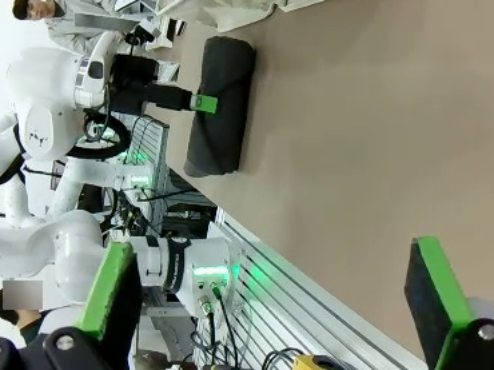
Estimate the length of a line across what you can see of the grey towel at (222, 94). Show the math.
Actual size ≈ 21.0 cm
Opposite edges: (210, 175), (232, 38)
Size in pixels = √((232 − 210)² + (175 − 38)²) = 139 px
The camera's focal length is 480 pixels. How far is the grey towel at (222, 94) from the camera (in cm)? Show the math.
Distance from the camera = focal length × actual size / size in pixels = 480 × 21.0 / 139 = 72.5 cm
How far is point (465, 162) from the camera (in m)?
0.343
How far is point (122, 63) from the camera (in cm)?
70.7
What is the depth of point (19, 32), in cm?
424.7
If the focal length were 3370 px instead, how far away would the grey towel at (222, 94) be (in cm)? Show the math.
Distance from the camera = focal length × actual size / size in pixels = 3370 × 21.0 / 139 = 509.1 cm
